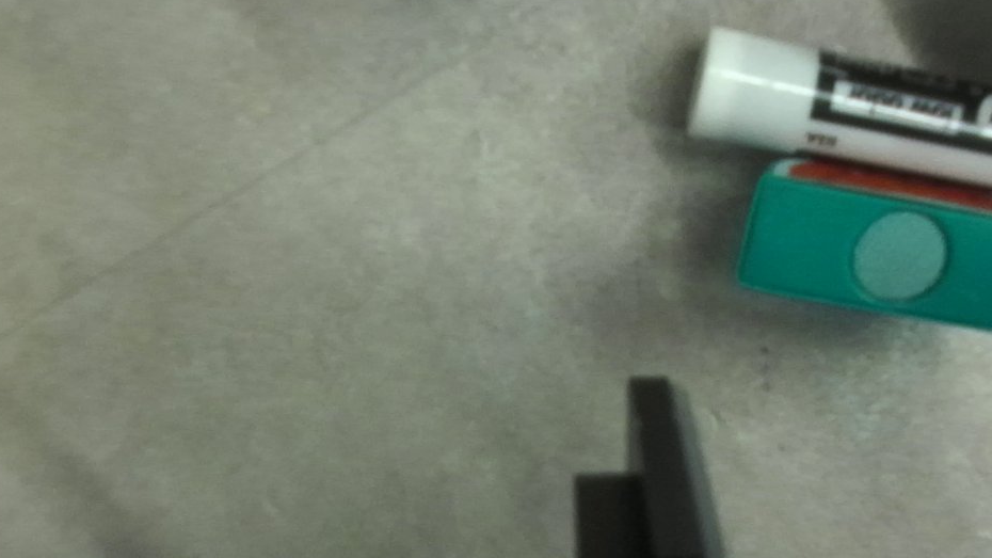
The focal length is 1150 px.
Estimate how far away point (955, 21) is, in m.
0.199
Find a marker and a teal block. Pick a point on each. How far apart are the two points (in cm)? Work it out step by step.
Marker: pixel (975, 129), depth ~ 19.0 cm
Teal block: pixel (900, 248), depth ~ 19.1 cm
Difference across the image ~ 2.3 cm
Depth difference = 19.1 - 19.0 = 0.1 cm
Straight-line distance = sqrt(difference across the image**2 + depth difference**2) = sqrt(2.3**2 + 0.1**2) = 2.3 cm
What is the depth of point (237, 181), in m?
0.219
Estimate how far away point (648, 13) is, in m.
0.202
